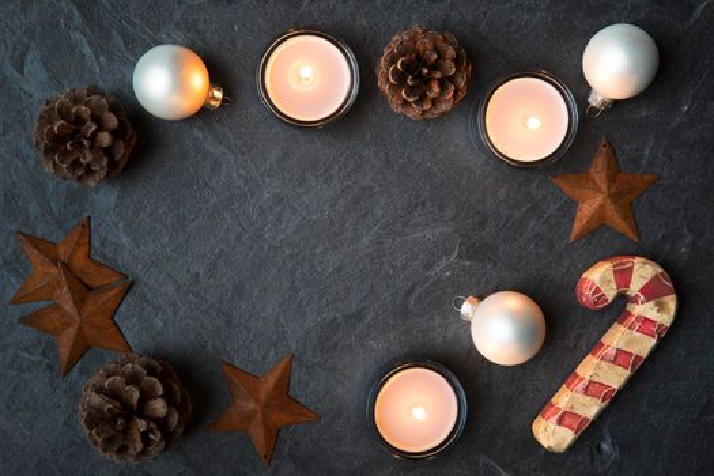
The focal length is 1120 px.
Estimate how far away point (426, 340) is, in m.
0.586
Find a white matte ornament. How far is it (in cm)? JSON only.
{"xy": [174, 83], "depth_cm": 55.9}
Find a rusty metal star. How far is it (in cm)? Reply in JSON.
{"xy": [67, 256], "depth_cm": 58.9}
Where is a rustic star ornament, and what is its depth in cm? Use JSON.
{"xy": [80, 317], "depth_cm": 58.7}
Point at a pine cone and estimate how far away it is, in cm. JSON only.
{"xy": [133, 408], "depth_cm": 55.7}
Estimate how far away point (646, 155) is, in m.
0.580
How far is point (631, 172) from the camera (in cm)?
58.0
